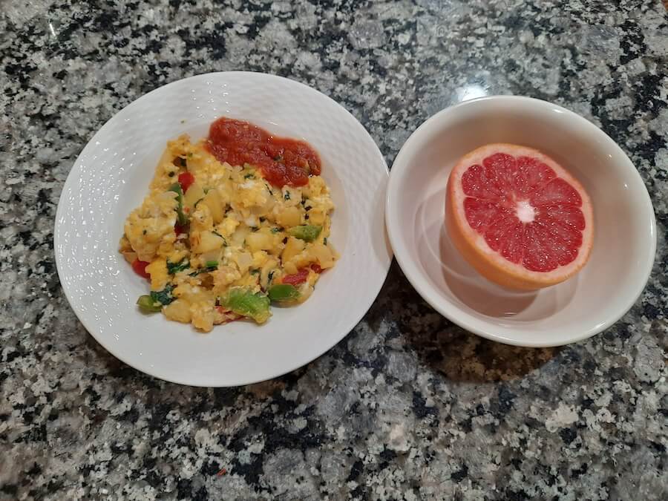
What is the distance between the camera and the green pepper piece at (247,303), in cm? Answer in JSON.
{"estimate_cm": 43.3}
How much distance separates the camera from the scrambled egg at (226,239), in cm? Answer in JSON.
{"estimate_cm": 45.5}
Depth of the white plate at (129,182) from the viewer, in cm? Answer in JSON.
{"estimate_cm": 47.1}
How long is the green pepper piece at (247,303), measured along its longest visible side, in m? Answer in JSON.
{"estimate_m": 0.032}
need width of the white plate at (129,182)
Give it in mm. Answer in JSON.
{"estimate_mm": 224}
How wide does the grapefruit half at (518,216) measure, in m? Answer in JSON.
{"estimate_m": 0.101}
